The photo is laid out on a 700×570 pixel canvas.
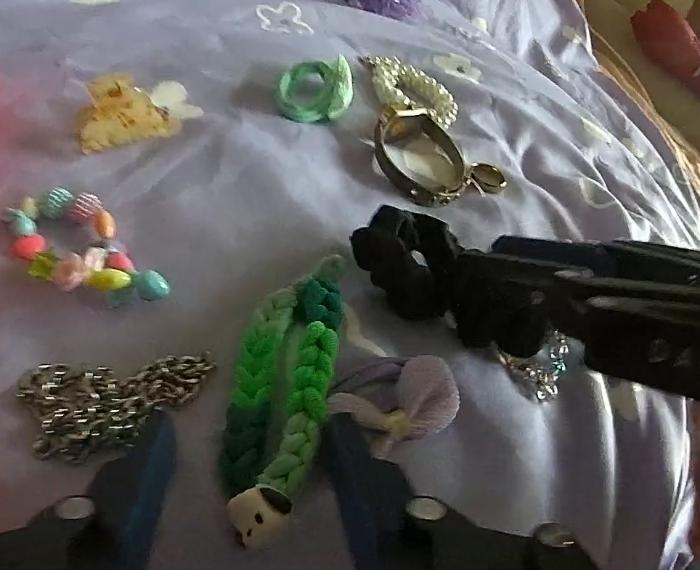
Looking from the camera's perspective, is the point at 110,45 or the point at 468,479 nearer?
the point at 468,479

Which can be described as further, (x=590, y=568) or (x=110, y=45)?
(x=110, y=45)

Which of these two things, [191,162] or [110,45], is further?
[110,45]

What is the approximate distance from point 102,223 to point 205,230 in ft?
0.133

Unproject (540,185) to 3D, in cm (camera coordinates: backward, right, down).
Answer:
(-27.6, 12.9, -6.5)

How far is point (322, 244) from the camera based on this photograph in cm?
18.1

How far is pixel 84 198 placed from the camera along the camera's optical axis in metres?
0.151

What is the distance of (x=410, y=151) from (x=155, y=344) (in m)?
0.174

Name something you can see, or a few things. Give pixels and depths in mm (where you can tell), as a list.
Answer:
- lilac bow (405, 403): 132 mm
- green braided bracelet (282, 385)
- beaded bracelet (82, 258)
- silver chain (104, 400)

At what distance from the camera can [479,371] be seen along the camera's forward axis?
165mm

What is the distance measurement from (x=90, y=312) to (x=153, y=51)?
0.175m

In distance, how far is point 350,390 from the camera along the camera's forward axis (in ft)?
0.448

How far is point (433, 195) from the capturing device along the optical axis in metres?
0.222

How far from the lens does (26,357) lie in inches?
4.58

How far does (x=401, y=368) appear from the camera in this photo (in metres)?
0.142

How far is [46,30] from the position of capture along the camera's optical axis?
0.206 meters

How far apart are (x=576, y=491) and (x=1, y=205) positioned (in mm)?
261

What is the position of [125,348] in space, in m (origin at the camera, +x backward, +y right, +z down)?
(-0.131, -0.072, 0.020)
